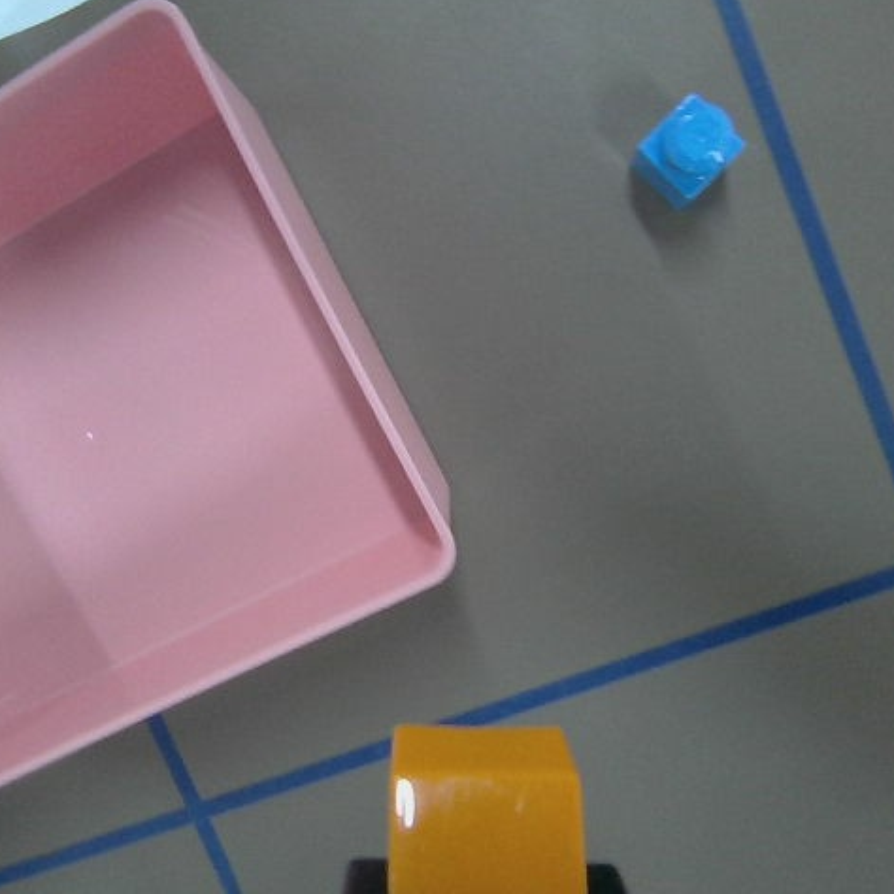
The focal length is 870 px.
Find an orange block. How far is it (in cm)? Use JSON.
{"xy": [481, 798], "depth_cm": 13.4}
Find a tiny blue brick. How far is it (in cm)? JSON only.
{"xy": [693, 148], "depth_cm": 34.6}
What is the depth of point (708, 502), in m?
0.411
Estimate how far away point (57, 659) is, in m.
0.468
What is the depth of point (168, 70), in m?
0.367
